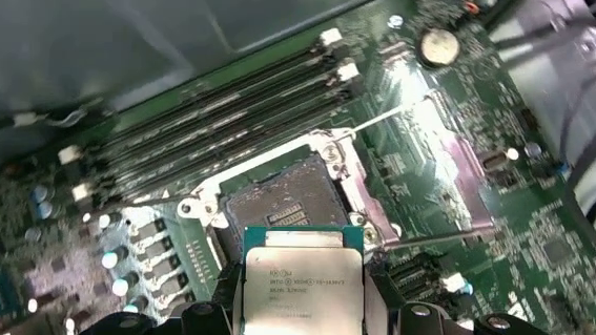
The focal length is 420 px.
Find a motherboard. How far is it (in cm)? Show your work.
Pixel: (382, 120)
Opposite edges: (6, 165), (563, 172)
Span in pixels = √((563 - 6)² + (172 - 165)²) = 557 px
Physical span ≈ 30.4 cm
Distance from the camera = focal length · physical span / span in pixels = 420 · 30.4 / 557 = 22.9 cm
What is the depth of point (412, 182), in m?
0.223
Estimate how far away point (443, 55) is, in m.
0.225
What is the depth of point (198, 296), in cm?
21.8
